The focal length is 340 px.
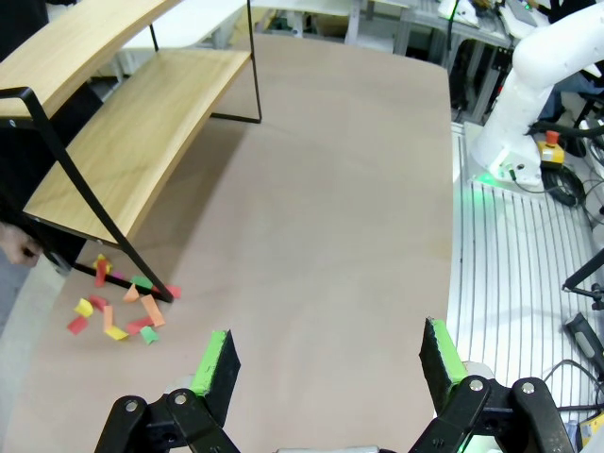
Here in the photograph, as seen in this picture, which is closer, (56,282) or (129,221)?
(129,221)

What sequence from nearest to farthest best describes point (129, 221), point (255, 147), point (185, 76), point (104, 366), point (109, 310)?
point (129, 221), point (104, 366), point (109, 310), point (185, 76), point (255, 147)

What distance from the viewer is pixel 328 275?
1.631 ft

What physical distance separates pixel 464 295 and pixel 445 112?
1.363 ft

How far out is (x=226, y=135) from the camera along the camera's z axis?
2.152 ft

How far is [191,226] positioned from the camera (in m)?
0.537

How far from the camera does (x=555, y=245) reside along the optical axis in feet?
2.295

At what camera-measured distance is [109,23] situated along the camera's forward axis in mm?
258

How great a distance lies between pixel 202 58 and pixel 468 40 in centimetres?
227.0

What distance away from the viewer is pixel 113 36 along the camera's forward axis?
236 millimetres

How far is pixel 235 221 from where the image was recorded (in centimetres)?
54.5

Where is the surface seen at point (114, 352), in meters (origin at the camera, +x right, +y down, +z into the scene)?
(-0.274, 0.173, 0.420)

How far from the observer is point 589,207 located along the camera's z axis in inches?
29.84

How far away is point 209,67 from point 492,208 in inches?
27.54

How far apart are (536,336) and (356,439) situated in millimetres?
465

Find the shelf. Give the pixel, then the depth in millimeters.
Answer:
(133, 124), 438 millimeters

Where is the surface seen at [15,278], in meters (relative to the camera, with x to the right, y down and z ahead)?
(-1.553, 0.251, 1.352)
